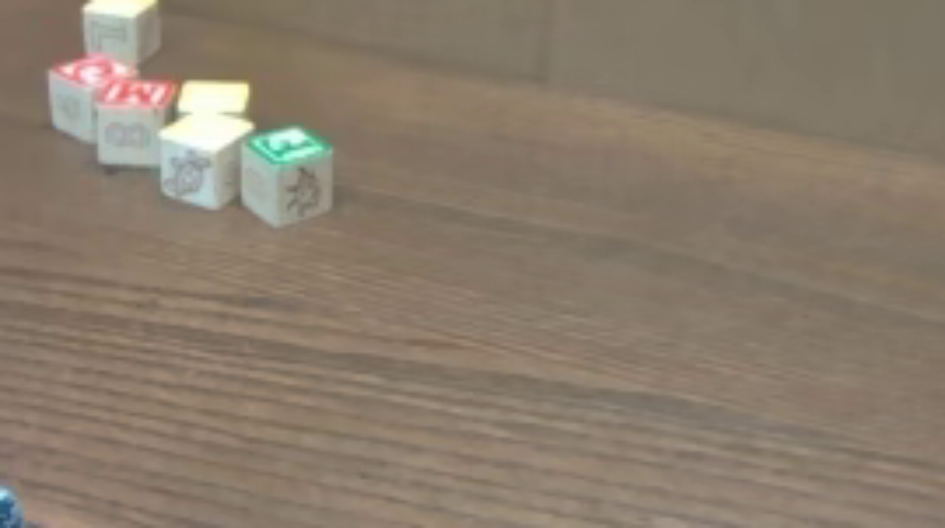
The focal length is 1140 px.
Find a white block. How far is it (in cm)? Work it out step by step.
Location: (208, 138)
Edges: (206, 117), (206, 208)
Size in the image = 208 − 117 = 91 px
True size ≈ 3.9 cm
Distance = focal length × true size ÷ size in the image = 1140 × 3.9 ÷ 91 = 48.9 cm
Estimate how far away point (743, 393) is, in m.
0.42
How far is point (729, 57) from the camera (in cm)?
62.1
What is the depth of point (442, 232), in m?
0.49
